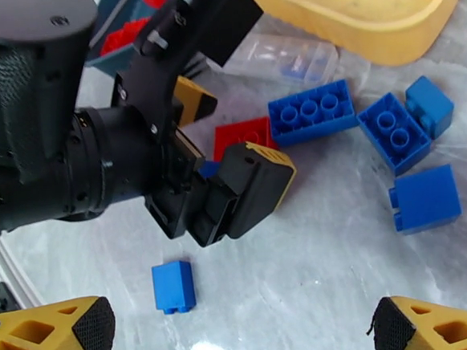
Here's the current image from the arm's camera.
If image x increased to the left instead, would the x of the small blue brick near (317,112) minus the x of the chunkier blue block near (172,278) be negative or positive? Answer: negative
In the camera image, does the small blue brick near (317,112) fail to be on the gripper's right? Answer: no
